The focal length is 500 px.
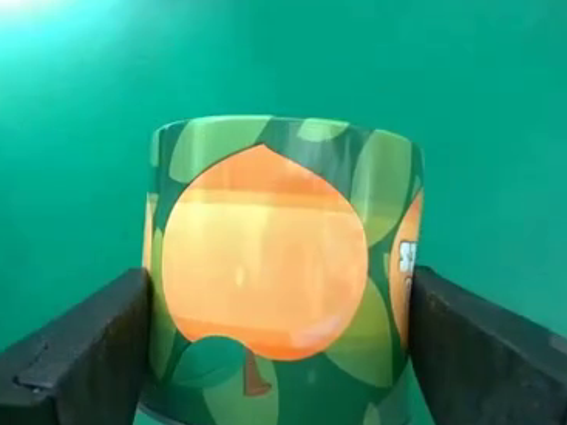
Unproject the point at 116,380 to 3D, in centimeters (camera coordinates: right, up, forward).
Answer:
(-2.7, -2.7, 7.9)

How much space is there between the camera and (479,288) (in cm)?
16.1

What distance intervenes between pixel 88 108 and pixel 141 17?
44mm

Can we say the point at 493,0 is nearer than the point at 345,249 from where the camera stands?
No

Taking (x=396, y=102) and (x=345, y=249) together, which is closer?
(x=345, y=249)

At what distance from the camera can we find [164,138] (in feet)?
0.322

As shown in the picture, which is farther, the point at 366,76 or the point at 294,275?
the point at 366,76

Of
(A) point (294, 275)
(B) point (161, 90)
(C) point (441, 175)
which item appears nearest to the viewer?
(A) point (294, 275)

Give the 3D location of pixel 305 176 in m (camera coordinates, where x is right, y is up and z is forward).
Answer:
(0.003, 0.006, 0.086)

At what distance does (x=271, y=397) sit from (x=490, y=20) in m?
0.155

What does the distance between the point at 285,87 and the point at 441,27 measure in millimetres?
58

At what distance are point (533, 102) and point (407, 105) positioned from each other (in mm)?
39

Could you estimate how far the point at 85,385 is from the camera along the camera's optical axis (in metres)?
0.066

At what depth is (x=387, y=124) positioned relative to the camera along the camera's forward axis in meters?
0.177

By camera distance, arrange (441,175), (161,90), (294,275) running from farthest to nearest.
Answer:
(161,90) > (441,175) > (294,275)

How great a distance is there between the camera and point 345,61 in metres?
0.184

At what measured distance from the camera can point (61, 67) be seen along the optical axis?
0.203 metres

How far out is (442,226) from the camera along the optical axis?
16.6 centimetres

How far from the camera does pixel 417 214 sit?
0.102 meters

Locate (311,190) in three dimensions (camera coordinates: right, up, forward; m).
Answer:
(0.004, 0.004, 0.086)

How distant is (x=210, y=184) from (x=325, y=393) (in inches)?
1.59

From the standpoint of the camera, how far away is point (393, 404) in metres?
0.095

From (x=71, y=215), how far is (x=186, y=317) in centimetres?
11.9
